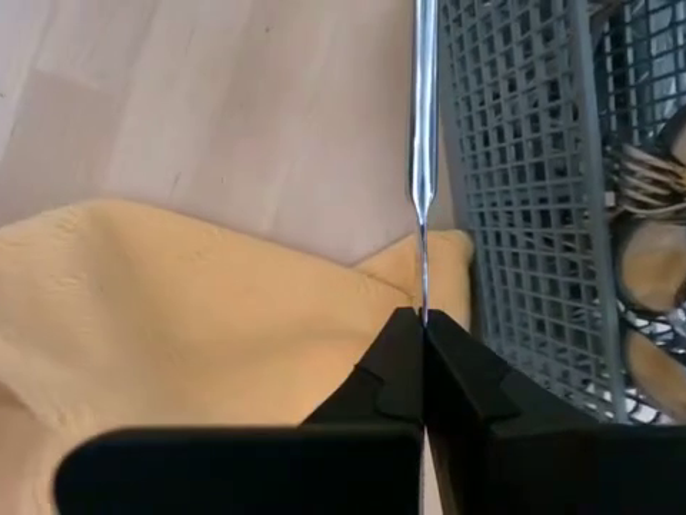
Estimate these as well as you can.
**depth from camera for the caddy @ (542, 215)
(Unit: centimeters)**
22.2

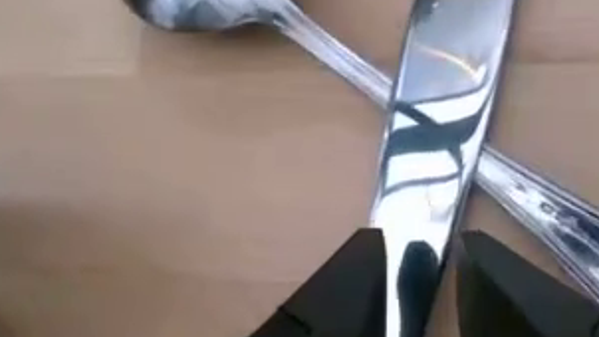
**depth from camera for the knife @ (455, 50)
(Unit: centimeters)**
12.7

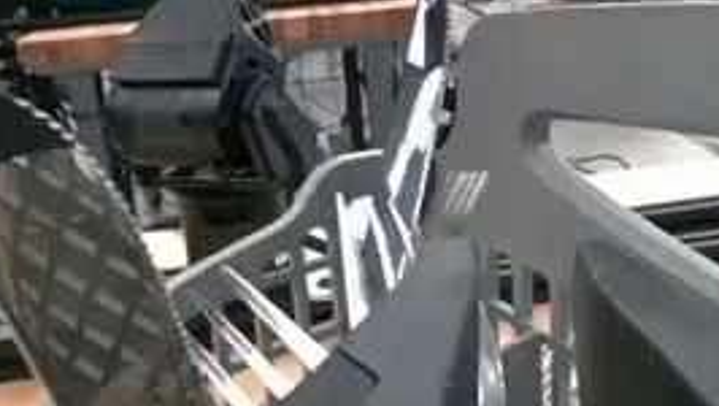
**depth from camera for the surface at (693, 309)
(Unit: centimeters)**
8.0

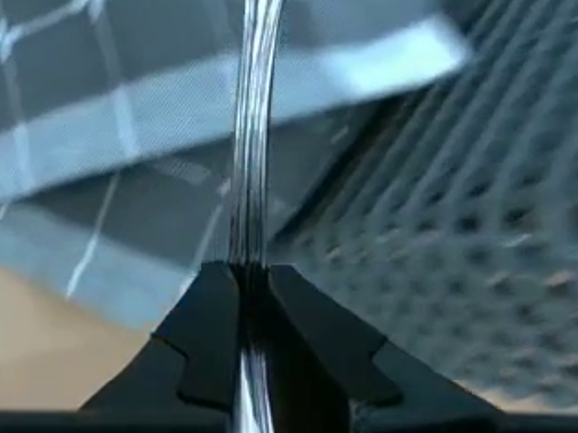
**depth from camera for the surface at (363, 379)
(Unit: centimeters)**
6.6

